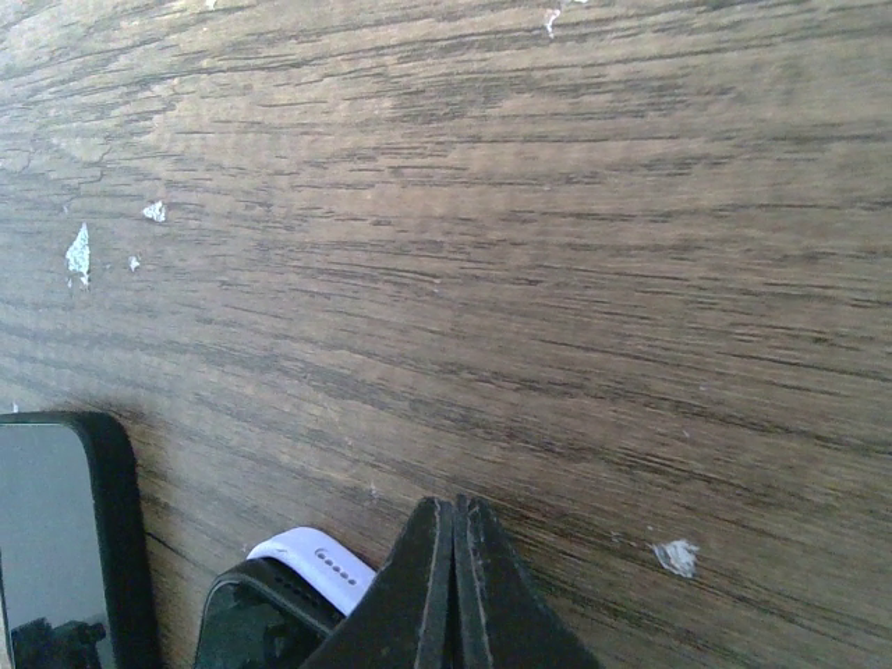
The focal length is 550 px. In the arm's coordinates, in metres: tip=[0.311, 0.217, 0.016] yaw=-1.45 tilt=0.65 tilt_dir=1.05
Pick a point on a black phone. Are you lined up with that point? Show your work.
Black phone: at (75, 588)
Where the gripper would land, going straight down: (452, 530)
Error right in the picture ≈ -0.124 m
Error up in the picture ≈ -0.044 m
Picture right, in the arm's axes = (cos(yaw), sin(yaw)) = (cos(-1.45), sin(-1.45)) = (0.121, -0.993)
Picture up, in the arm's axes = (-sin(yaw), cos(yaw)) = (0.993, 0.121)
Move = error right × picture right + error up × picture up = -0.124 × (0.121, -0.993) + (-0.044) × (0.993, 0.121) = (-0.059, 0.118) m
Goal = tip + move = (0.311, 0.217) + (-0.059, 0.118) = (0.252, 0.335) m
Distance to move = √((-0.059)² + 0.118²) = 0.132 m
Lined up (within 0.02 m)? 0.132 ≥ 0.02, so no
